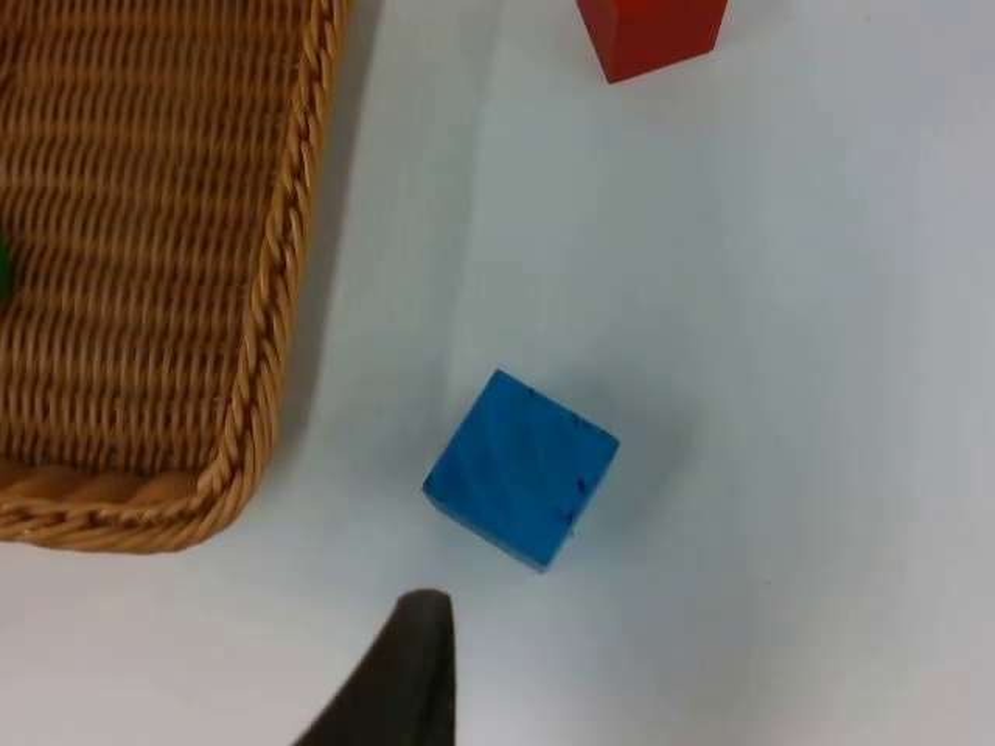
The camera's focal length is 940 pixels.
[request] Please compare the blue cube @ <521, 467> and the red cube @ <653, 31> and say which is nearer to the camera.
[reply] blue cube
